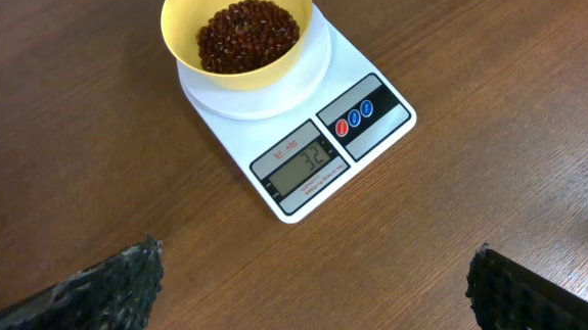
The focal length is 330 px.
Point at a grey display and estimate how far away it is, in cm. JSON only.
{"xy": [305, 165], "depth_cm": 28.5}
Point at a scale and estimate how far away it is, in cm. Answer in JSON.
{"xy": [303, 130], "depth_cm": 29.1}
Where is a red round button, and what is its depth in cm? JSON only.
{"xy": [342, 125], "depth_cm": 29.4}
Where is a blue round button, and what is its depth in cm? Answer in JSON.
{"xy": [366, 104], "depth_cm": 29.9}
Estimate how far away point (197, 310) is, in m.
0.268
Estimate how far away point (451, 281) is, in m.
0.267
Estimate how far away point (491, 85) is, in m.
0.323
